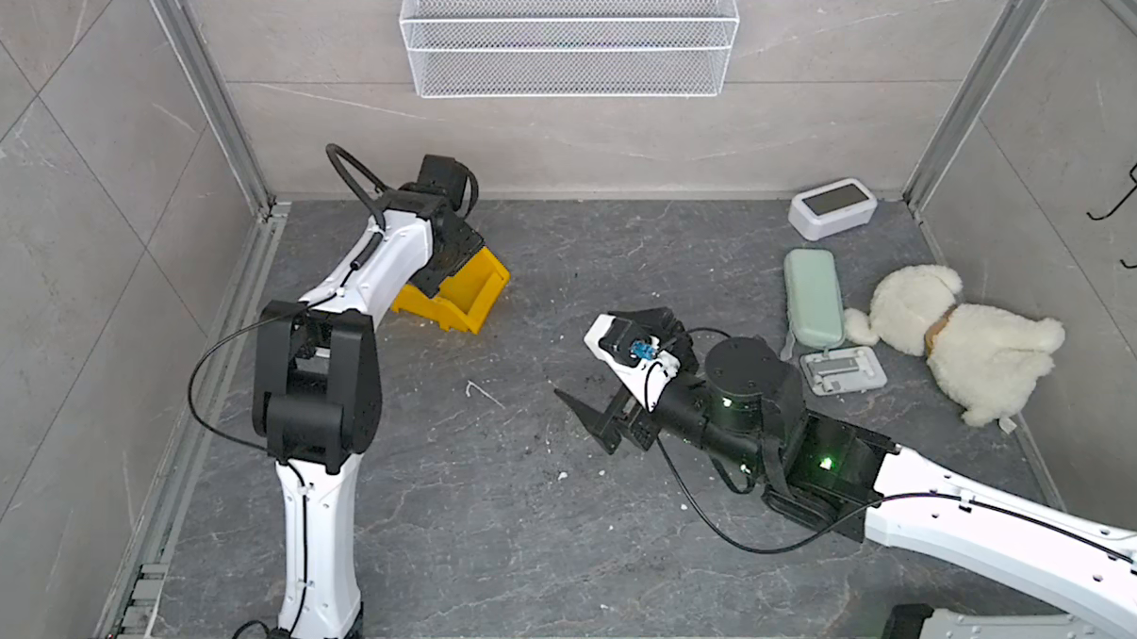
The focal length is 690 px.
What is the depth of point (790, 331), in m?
1.02
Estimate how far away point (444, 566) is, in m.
0.84
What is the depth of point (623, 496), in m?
0.89
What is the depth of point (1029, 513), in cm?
47.1
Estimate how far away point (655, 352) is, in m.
0.55
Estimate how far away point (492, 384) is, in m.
1.00
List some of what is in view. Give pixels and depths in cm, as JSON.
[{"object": "white box with grey screen", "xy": [828, 208], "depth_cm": 116.0}, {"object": "white plush toy dog", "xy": [988, 360], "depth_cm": 91.9}, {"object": "mint green case", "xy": [815, 293], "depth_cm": 106.2}]
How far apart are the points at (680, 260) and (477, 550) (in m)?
0.56
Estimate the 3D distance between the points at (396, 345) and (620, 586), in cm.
46.9
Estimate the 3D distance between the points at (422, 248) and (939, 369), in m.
0.73
